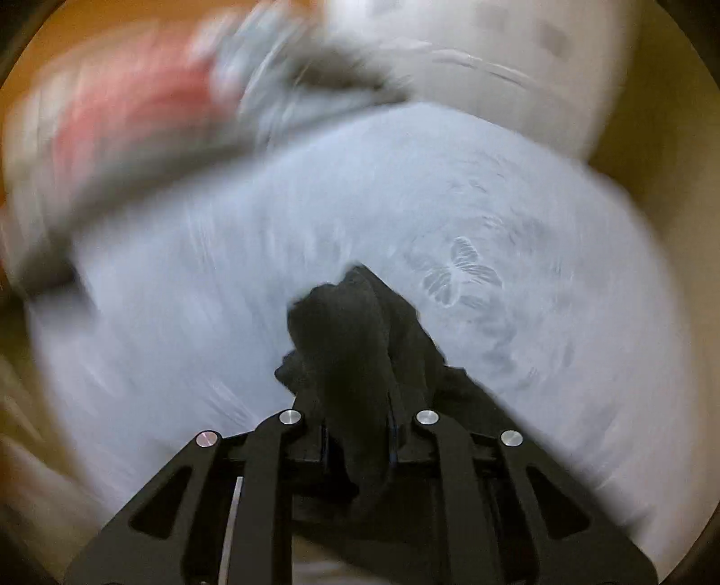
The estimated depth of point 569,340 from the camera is 28.1 centimeters.
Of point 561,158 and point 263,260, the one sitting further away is point 561,158.
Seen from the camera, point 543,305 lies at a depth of 32.2 centimeters.
